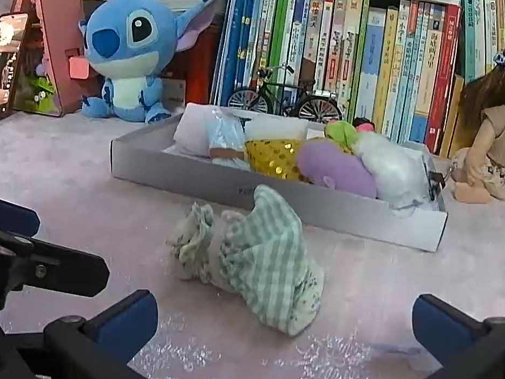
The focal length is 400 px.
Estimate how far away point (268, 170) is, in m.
0.36
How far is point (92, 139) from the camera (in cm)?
45.4
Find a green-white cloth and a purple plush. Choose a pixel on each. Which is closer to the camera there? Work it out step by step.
Green-white cloth: at (255, 254), depth ≈ 20.7 cm
Purple plush: at (321, 161), depth ≈ 33.7 cm
Depths: 20.7 < 33.7
Answer: green-white cloth
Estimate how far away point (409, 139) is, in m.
0.61
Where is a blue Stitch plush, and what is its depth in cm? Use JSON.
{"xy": [132, 34], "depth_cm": 47.0}
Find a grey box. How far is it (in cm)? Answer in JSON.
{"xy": [138, 158], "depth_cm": 34.6}
